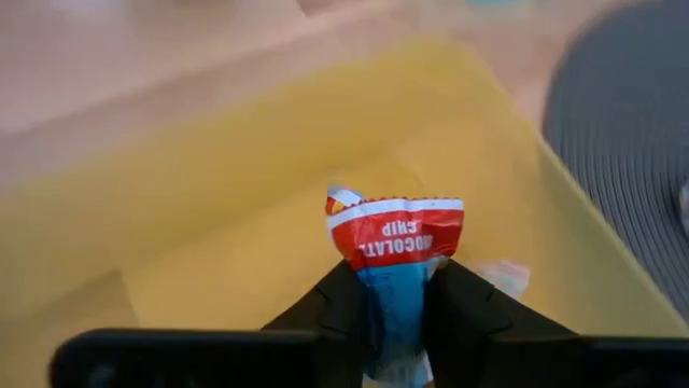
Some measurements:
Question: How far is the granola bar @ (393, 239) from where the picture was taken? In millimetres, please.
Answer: 79 millimetres.

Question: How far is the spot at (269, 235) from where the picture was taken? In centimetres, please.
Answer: 15.4 centimetres.

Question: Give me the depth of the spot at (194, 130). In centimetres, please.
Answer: 16.7 centimetres.

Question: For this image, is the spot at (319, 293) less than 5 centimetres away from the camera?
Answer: Nope.

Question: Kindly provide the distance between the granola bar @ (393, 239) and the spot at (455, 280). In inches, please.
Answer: 0.6 inches.

